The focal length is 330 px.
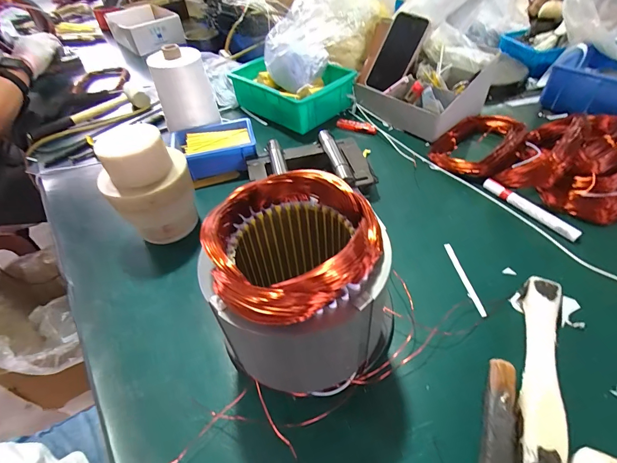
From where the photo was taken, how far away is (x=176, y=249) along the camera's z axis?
49.9 centimetres

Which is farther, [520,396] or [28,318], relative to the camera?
[28,318]

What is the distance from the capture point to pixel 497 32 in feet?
2.949

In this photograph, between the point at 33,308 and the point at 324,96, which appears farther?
the point at 33,308

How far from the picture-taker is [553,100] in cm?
66.4

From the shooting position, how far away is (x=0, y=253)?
1058 millimetres

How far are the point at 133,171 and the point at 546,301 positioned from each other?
516mm

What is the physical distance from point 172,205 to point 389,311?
308 millimetres

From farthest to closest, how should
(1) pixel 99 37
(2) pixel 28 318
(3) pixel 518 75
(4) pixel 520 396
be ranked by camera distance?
(1) pixel 99 37 → (2) pixel 28 318 → (3) pixel 518 75 → (4) pixel 520 396

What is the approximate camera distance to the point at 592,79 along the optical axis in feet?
1.982

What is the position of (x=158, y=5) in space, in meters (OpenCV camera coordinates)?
(-0.613, -0.925, 1.357)

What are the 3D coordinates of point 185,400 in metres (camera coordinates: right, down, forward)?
(-0.126, 0.174, 0.342)

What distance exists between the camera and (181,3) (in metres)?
1.265

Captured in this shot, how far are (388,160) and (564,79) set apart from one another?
368 millimetres

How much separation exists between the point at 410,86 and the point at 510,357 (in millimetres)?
484

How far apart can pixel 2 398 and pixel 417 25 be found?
160.9cm

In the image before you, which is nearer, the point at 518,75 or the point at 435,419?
the point at 435,419

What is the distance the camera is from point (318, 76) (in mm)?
686

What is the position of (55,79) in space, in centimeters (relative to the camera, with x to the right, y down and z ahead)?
(-79.0, -47.3, 103.6)

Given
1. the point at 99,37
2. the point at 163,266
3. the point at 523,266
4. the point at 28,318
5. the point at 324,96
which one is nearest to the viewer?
the point at 523,266

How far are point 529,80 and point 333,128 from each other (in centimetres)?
48.3

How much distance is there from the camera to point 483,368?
13.53 inches

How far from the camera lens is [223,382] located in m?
0.351
